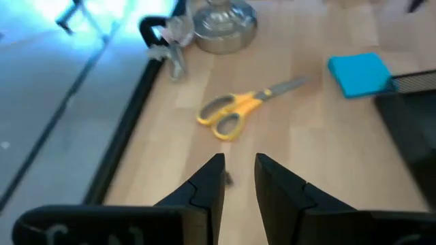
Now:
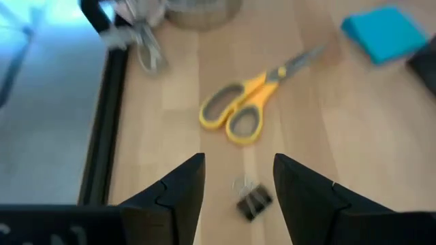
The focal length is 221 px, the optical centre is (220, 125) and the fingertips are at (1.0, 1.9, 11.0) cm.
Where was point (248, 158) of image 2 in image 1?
[224, 150]
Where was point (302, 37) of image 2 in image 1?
[292, 68]
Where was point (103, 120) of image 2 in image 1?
[132, 107]
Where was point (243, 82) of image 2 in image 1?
[235, 95]
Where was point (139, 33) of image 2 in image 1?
[172, 50]
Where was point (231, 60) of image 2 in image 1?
[232, 79]
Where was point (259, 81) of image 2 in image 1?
[247, 96]
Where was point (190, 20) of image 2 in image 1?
[211, 46]
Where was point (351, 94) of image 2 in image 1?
[318, 117]
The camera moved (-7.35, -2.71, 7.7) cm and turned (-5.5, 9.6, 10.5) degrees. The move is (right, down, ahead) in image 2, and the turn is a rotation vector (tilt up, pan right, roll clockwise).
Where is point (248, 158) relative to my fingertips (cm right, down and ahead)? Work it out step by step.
Same point in image 1: (224, 150)
Lens distortion: small
Corrected for the turn = (224, 150) rotated by (5.5, -9.6, -10.5) degrees = (190, 131)
Shift in x = 190 - 248 = -58 px
Pixels from centre = 190 - 220 = -30 px
Depth = (focal length * move right - pixels from centre * move ahead) / shift = (221 * (-7.35) - (-30) * 7.7) / (-58) = (-1624.35 - (-231)) / (-58) = -1393.35 / (-58) = 24.0 cm
Right of the camera = (x - centre x) * depth / focal length = (248 - 220) * 24.0 / 221 = 3.0 cm
Down from the camera = (y - centre y) * depth / focal length = (158 - 125) * 24.0 / 221 = 3.6 cm
Offset = (right, down, depth) - fingertips = (3.0, 3.6, 24.0) - (1.0, 1.9, 11.0) = (2.0, 1.7, 13.0) cm
Between the fingers? no
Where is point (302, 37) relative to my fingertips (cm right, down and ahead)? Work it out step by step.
Same point in image 1: (292, 68)
Lens distortion: small
Corrected for the turn = (292, 68) rotated by (5.5, -9.6, -10.5) degrees = (241, 38)
Shift in x = 241 - 302 = -61 px
Pixels from centre = 241 - 220 = 21 px
Depth = (focal length * move right - pixels from centre * move ahead) / shift = (221 * (-7.35) - 21 * 7.7) / (-61) = (-1624.35 - 161.7) / (-61) = -1786.05 / (-61) = 29.3 cm
Right of the camera = (x - centre x) * depth / focal length = (302 - 220) * 29.3 / 221 = 10.9 cm
Down from the camera = (y - centre y) * depth / focal length = (37 - 125) * 29.3 / 221 = -11.7 cm
Offset = (right, down, depth) - fingertips = (10.9, -11.7, 29.3) - (1.0, 1.9, 11.0) = (9.9, -13.6, 18.3) cm
Between the fingers? no
